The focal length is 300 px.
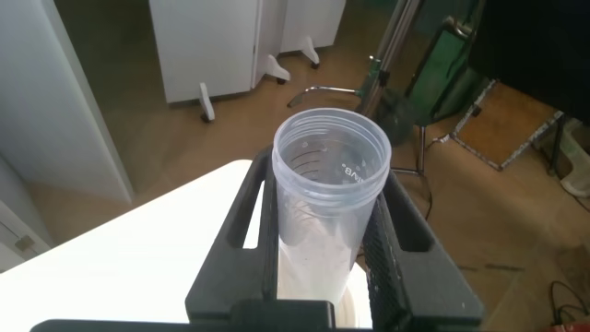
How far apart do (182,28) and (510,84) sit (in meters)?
1.280

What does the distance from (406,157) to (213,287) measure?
1.484 metres

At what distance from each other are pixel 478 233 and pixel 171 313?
1.354 metres

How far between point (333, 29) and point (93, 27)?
4.478ft

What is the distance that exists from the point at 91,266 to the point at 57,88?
0.661 meters

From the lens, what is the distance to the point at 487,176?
1.473 m

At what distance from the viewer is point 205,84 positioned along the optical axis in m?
1.327

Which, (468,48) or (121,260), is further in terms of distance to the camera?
(468,48)

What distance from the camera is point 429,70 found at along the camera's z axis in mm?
1500

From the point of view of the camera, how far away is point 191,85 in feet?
4.266

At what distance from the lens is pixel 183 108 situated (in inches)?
53.97

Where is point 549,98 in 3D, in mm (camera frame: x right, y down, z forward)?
(941, -260, 1083)

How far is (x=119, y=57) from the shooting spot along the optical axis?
153.8 centimetres

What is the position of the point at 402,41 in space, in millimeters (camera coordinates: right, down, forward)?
(277, -322, 753)

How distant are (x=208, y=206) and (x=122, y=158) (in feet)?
3.418

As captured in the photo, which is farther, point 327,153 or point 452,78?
point 452,78

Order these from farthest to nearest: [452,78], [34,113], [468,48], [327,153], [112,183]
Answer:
[452,78] → [468,48] → [112,183] → [34,113] → [327,153]

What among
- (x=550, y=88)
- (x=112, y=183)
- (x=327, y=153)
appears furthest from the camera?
(x=550, y=88)

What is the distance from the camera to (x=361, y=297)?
10.09 inches

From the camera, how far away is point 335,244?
0.100 m

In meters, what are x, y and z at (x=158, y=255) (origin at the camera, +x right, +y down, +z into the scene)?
(-0.112, 0.072, 0.248)

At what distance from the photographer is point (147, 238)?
10.09 inches
